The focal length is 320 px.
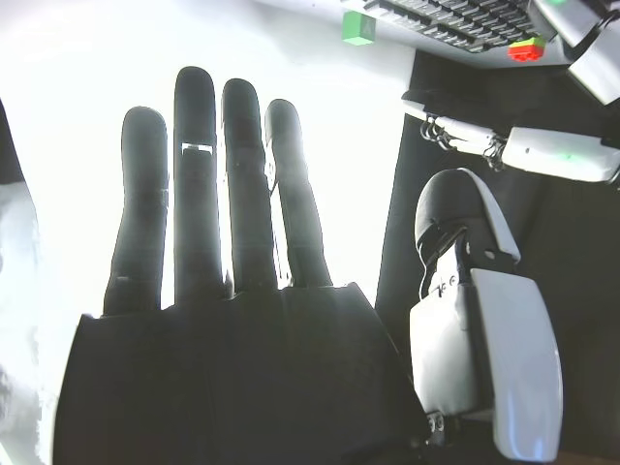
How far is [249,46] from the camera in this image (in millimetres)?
414

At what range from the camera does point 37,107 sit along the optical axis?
13.04 inches

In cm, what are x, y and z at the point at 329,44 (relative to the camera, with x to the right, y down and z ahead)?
(1.4, -31.0, 46.7)

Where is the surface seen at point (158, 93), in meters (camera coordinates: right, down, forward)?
(-0.195, -0.195, 0.382)

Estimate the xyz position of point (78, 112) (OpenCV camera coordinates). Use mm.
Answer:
(-270, -160, 351)

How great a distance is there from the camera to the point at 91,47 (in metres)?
0.337

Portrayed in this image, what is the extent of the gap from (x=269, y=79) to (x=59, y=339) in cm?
43.3

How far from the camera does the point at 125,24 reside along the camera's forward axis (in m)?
0.344

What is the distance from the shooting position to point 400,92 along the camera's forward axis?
0.565 m

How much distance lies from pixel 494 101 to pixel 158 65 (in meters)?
0.624

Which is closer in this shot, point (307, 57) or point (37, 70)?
point (37, 70)

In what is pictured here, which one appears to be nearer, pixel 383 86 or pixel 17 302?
pixel 17 302

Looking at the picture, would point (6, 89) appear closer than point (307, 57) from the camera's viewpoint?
Yes

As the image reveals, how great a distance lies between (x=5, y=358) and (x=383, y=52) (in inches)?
26.26

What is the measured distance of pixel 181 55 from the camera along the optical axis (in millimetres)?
381

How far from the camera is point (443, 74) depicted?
0.608 metres

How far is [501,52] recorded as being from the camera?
0.538 meters

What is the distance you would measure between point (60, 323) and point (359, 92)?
0.537 metres

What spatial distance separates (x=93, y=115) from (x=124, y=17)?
112mm

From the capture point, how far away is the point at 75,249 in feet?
1.271

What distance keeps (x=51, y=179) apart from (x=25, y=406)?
0.267 m
